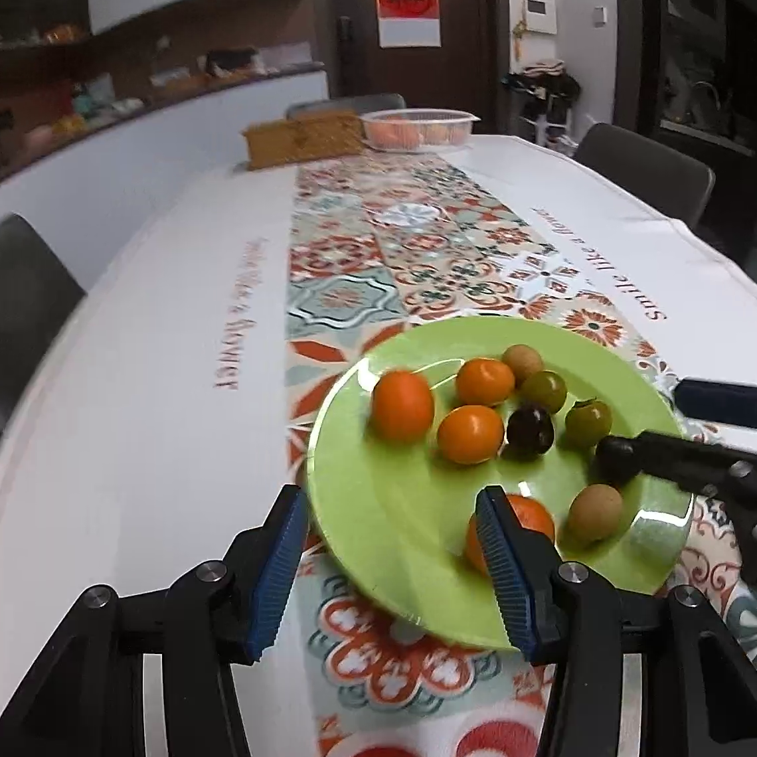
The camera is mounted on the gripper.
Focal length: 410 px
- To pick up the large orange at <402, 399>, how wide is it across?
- Around 3.4 cm, I'd say.
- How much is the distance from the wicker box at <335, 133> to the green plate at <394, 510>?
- That's roughly 82.0 cm.
